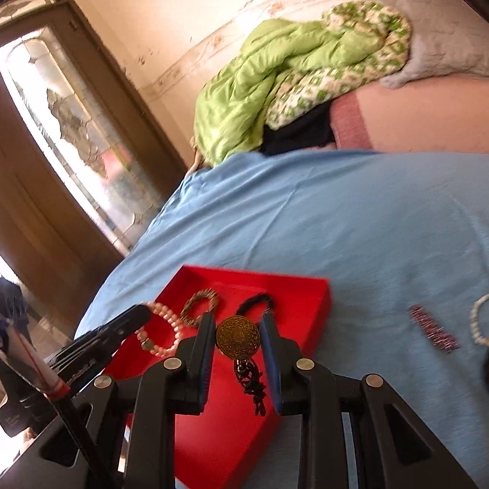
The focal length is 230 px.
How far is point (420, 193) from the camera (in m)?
0.276
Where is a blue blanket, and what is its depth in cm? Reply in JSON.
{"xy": [430, 230], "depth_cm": 22.4}
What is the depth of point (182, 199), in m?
0.743
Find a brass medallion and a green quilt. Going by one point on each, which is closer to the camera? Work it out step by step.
Brass medallion: at (238, 335), depth ≈ 11.2 cm
Green quilt: at (290, 67), depth ≈ 49.1 cm
Compare the depths: 11.2 < 49.1
Closer: brass medallion
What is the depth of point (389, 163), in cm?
37.8
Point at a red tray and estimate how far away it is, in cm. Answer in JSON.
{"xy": [219, 445], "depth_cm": 16.6}
